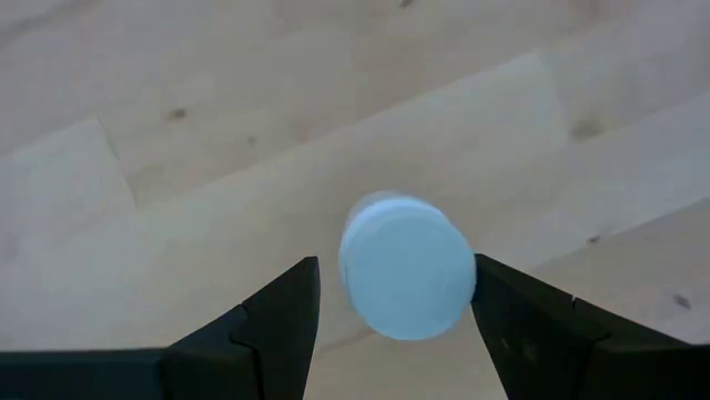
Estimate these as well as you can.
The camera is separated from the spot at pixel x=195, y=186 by 17 cm.
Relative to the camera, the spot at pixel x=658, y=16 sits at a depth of 16 cm.
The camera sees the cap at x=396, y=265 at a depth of 10 cm.
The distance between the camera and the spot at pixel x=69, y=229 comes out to 17 cm.
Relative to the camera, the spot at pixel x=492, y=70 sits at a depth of 16 cm.
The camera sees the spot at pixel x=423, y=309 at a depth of 10 cm.
